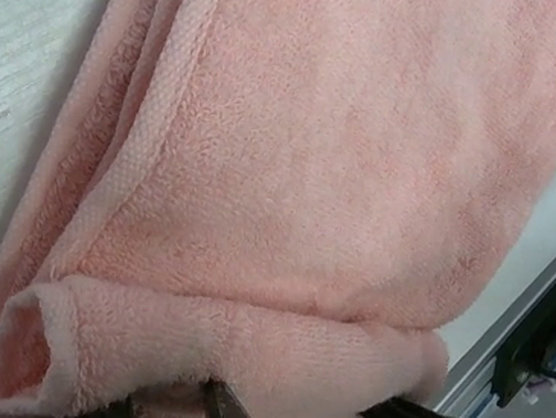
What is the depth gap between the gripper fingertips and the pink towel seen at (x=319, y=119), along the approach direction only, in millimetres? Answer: About 46 mm
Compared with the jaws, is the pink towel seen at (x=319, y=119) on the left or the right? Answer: Right
